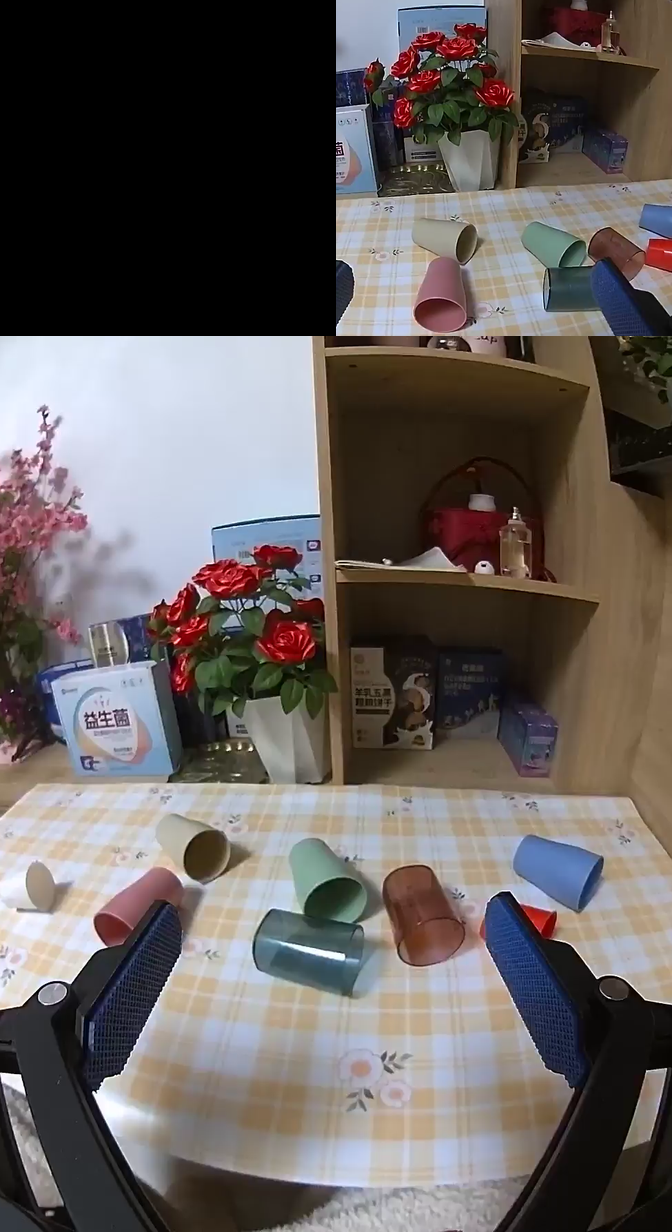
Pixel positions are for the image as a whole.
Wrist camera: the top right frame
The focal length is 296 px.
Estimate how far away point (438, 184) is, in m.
0.833
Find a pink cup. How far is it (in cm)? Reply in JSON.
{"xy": [441, 296], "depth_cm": 34.9}
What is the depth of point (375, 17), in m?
0.840
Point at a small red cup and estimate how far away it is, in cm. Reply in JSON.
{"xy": [664, 255], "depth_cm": 43.5}
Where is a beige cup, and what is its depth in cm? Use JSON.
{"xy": [444, 239], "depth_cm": 48.2}
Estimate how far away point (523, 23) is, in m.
0.860
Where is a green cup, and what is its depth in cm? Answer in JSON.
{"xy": [551, 243], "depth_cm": 46.3}
